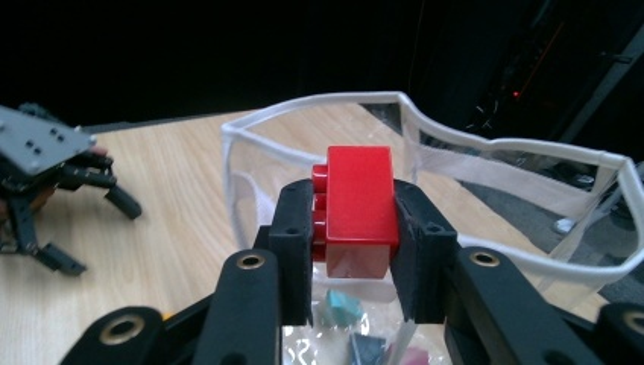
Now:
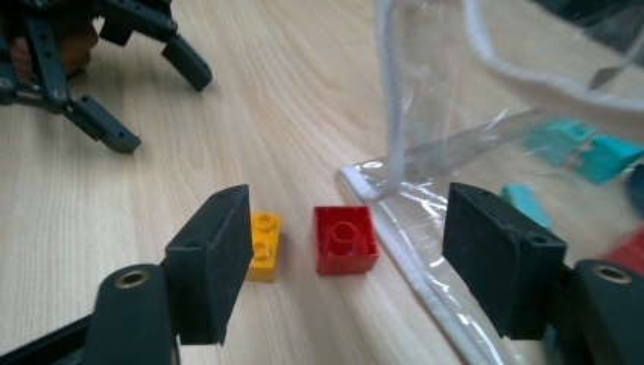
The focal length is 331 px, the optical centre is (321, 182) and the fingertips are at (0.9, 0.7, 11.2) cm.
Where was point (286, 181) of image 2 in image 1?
[192, 286]
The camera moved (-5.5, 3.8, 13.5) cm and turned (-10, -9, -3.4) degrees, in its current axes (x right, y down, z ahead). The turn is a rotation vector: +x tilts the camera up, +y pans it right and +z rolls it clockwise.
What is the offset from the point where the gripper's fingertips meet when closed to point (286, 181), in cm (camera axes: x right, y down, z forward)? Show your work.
Match in image 1: (192, 286)
Lens distortion: small
Without the rotation = (192, 286) rotated by (10, 9, 3.4) degrees = (249, 216)
Parallax in x = 249 − 286 = -37 px
Pixels from centre = 249 − 321 = -72 px
Depth = (focal length × move right − pixels from centre × move ahead) ÷ parallax = (331 × (-5.5) − (-72) × 13.5) ÷ (-37) = (-1820.5 − (-972)) ÷ (-37) = -848.5 ÷ (-37) = 22.9 cm
Right of the camera = (x − centre x) × depth ÷ focal length = (286 − 321) × 22.9 ÷ 331 = -2.4 cm
Down from the camera = (y − centre y) × depth ÷ focal length = (181 − 182) × 22.9 ÷ 331 = -0.1 cm
Offset = (right, down, depth) − fingertips = (-2.4, -0.1, 22.9) − (0.9, 0.7, 11.2) = (-3.3, -0.8, 11.7) cm
Is that point where the fingertips would close? no
